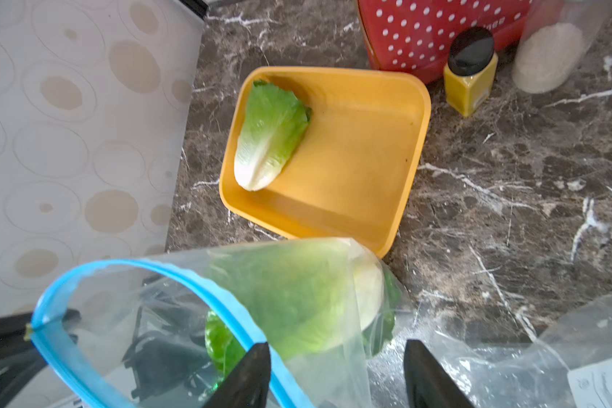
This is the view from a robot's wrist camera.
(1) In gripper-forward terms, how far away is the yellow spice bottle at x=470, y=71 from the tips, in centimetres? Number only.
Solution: 23.5
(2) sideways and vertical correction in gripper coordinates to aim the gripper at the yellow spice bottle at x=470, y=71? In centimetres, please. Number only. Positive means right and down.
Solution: [14.1, -10.0]
